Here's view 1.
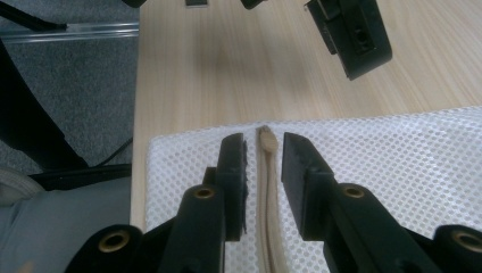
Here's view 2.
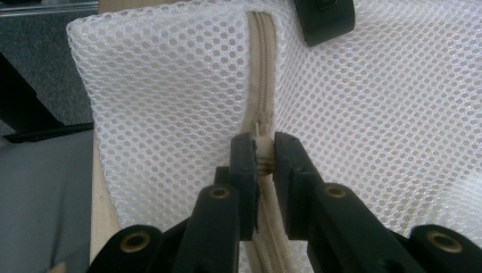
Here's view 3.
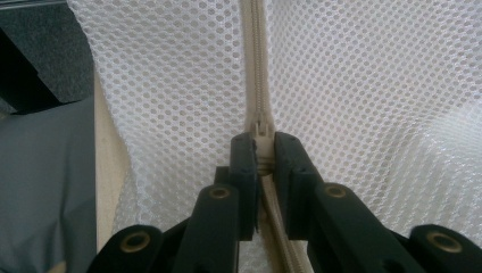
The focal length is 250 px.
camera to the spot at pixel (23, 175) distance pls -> 0.181 meters
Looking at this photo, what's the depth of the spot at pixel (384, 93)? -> 0.138 meters
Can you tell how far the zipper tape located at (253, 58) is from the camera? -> 0.104 meters
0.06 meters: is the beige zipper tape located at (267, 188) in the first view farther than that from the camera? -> yep
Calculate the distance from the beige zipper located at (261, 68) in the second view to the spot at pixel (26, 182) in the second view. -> 0.195 meters
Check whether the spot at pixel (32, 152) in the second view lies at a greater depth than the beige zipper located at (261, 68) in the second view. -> yep
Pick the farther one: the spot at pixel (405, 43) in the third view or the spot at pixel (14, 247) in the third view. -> the spot at pixel (14, 247) in the third view
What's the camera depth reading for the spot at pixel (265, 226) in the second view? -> 0.090 meters
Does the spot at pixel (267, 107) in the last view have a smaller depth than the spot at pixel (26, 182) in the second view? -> yep
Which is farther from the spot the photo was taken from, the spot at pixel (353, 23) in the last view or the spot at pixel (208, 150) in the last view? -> the spot at pixel (353, 23) in the last view
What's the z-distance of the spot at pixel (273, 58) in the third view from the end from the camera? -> 0.205 meters
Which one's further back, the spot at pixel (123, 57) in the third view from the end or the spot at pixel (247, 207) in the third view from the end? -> the spot at pixel (123, 57) in the third view from the end
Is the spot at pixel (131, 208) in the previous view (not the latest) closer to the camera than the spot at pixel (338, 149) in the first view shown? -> yep
